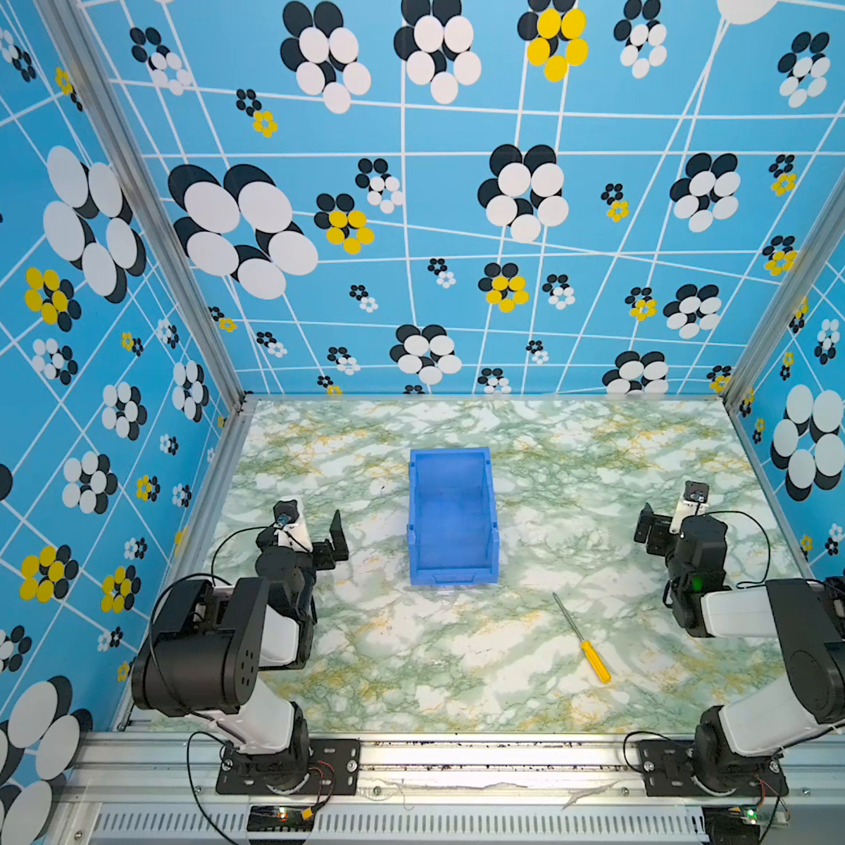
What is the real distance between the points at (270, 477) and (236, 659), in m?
0.666
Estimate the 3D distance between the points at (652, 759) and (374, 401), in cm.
87.1
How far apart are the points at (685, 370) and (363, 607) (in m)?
0.884
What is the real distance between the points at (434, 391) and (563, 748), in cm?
79.1
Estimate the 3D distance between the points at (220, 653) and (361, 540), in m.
0.533
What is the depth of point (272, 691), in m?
0.823
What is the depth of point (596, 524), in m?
1.012
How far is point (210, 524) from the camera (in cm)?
104.0
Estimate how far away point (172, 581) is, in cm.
99.4
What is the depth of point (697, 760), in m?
0.720
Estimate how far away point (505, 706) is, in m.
0.808
